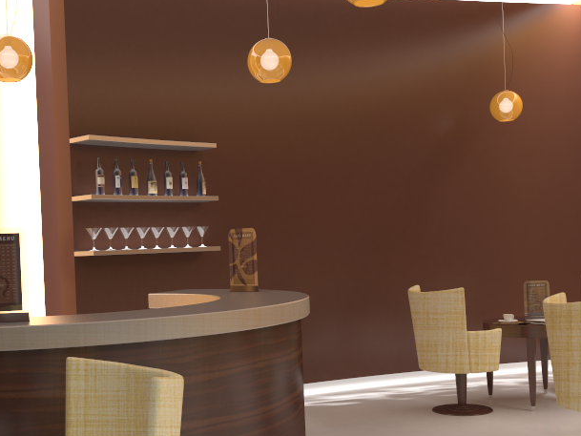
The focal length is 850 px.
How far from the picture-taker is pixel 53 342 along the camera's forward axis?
11.2ft

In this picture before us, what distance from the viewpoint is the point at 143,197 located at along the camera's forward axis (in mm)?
6613

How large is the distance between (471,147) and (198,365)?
221 inches

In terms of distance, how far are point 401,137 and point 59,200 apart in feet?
11.6

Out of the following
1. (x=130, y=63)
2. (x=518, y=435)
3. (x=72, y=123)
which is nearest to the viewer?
(x=518, y=435)

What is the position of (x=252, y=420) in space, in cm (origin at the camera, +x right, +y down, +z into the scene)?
(-18, 97, 401)

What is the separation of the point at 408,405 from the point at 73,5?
13.9 feet

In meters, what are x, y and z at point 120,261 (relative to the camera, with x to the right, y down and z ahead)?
(-1.36, 0.35, 6.72)

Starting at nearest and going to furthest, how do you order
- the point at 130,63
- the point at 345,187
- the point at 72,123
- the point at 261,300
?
1. the point at 261,300
2. the point at 72,123
3. the point at 130,63
4. the point at 345,187

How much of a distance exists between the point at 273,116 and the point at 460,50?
87.5 inches

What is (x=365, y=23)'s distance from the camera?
8355 mm

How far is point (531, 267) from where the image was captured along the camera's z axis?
8911 mm

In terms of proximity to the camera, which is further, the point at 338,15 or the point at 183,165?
the point at 338,15

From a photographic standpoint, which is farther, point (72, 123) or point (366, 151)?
point (366, 151)

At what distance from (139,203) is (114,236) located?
0.37 metres

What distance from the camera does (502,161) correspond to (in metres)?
8.86

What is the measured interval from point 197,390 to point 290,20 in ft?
16.3

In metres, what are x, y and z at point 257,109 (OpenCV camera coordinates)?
(-0.31, -0.98, 7.72)

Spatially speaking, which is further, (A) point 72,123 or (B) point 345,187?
(B) point 345,187

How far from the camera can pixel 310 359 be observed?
311 inches

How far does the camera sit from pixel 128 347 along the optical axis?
3.59 meters

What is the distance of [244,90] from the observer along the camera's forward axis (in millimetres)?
7649

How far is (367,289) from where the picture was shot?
27.0 feet
